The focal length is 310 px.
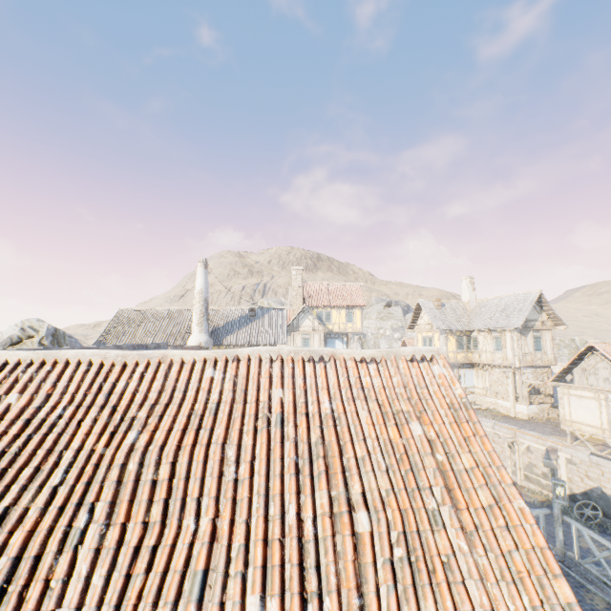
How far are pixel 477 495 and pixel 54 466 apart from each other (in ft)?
17.4

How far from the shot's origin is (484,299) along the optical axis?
29531mm

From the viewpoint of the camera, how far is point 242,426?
438cm

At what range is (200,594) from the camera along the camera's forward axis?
2.96m

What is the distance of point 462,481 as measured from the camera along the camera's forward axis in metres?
3.95

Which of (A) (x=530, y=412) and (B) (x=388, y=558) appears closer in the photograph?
(B) (x=388, y=558)

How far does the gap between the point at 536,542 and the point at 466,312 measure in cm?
2966

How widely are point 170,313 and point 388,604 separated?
24.9 m

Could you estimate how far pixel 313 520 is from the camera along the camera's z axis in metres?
3.49

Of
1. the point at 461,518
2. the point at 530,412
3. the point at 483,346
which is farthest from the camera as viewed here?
the point at 483,346

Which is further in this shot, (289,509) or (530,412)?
(530,412)

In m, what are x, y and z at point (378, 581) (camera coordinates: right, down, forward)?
(0.75, 2.84, 3.14)

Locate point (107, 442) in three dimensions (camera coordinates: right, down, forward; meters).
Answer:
(-2.63, 1.82, 4.05)

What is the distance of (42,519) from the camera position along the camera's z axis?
340 centimetres

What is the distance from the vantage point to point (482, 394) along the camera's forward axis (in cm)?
2772

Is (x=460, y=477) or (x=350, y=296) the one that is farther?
(x=350, y=296)

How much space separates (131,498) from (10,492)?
144 centimetres

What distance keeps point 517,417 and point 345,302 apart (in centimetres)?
1868

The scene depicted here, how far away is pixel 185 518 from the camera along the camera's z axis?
346 cm

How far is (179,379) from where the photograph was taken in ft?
16.2

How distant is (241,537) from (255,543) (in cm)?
17

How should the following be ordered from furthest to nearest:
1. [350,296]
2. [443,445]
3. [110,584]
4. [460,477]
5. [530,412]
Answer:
[350,296] > [530,412] > [443,445] > [460,477] > [110,584]

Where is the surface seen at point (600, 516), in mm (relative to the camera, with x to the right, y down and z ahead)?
(14853, 10664, 15406)
